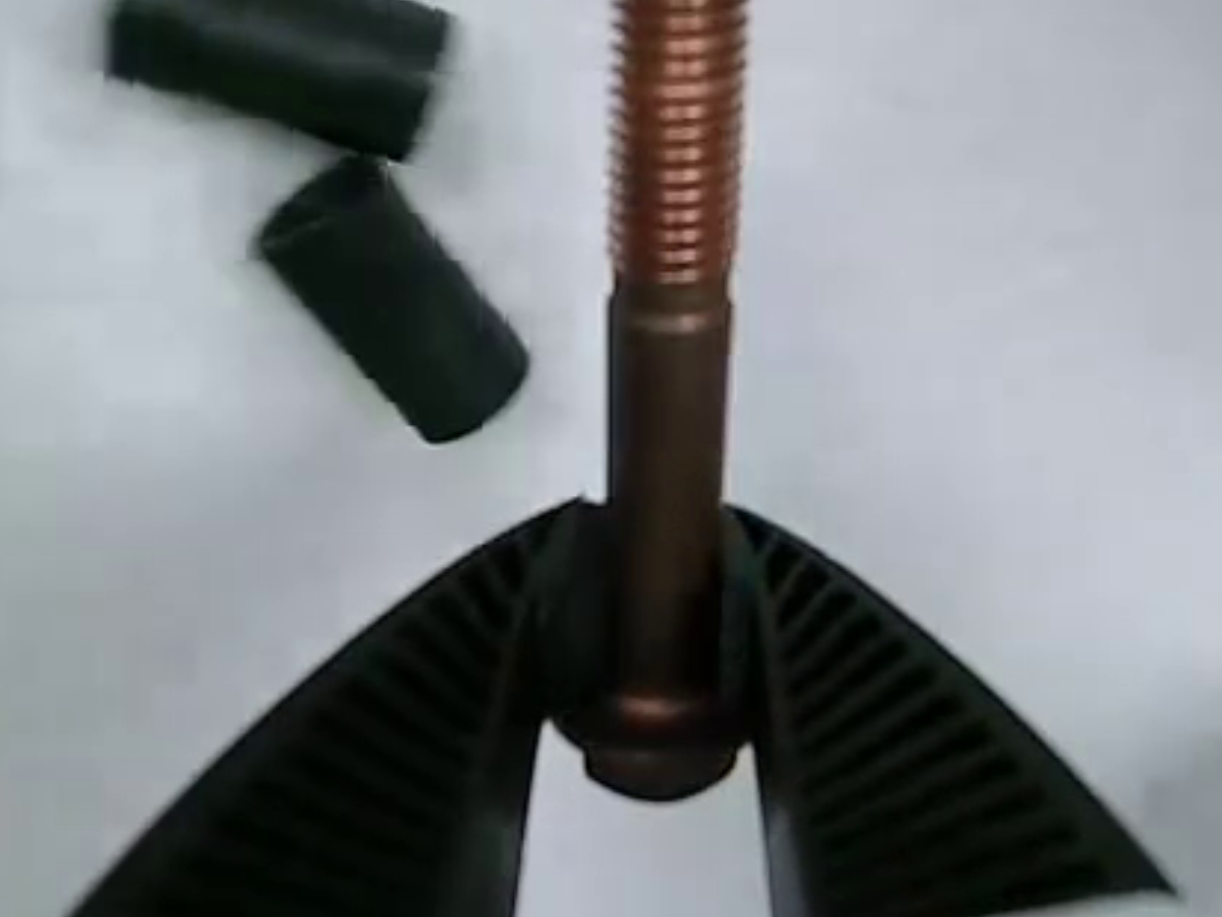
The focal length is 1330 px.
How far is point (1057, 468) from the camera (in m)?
0.205
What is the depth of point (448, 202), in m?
0.169
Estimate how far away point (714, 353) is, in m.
0.114
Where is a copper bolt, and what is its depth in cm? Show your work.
Position in the image: (673, 241)
Endpoints: (609, 338), (728, 343)
Size in the image = √((728 - 609)² + (343 - 338)²) = 119 px
True size ≈ 1.0 cm
Distance = focal length · true size / size in the image = 1330 · 1.0 / 119 = 11.2 cm
